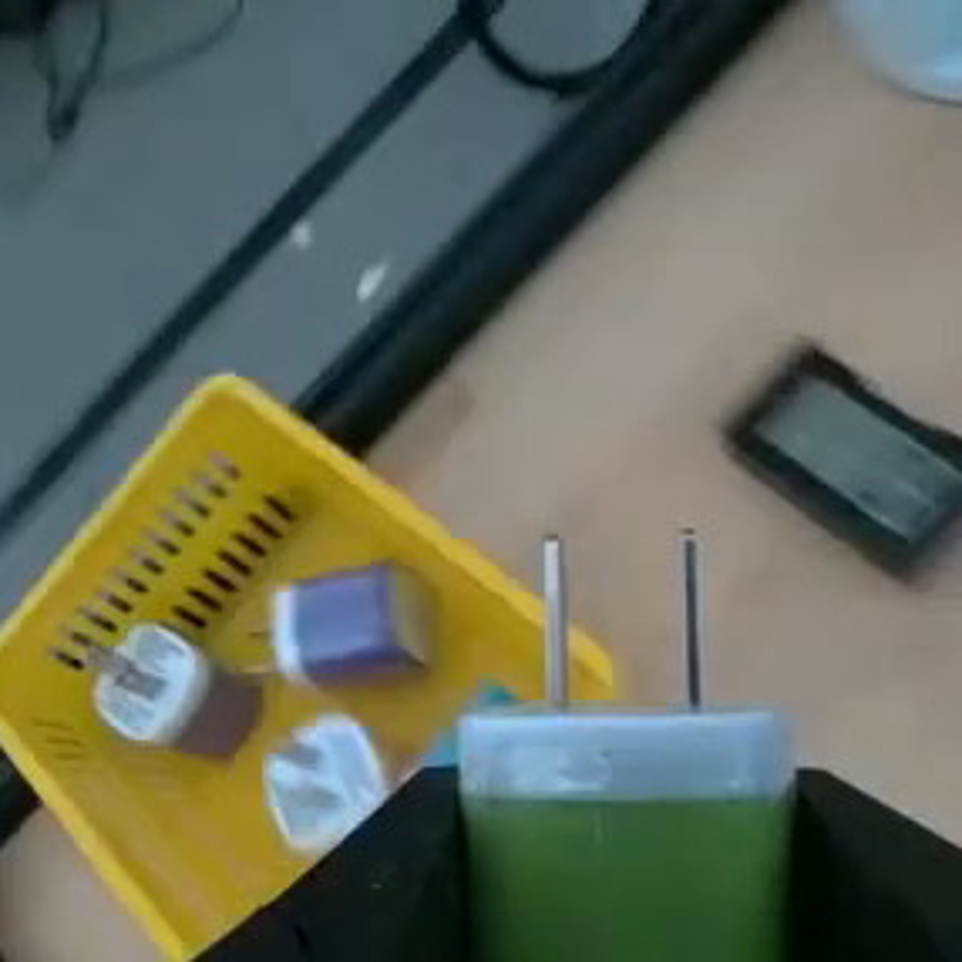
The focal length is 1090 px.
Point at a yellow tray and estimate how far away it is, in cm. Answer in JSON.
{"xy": [247, 509], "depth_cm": 31.0}
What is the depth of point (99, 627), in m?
0.299
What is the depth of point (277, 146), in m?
1.618
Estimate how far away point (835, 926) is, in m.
0.087
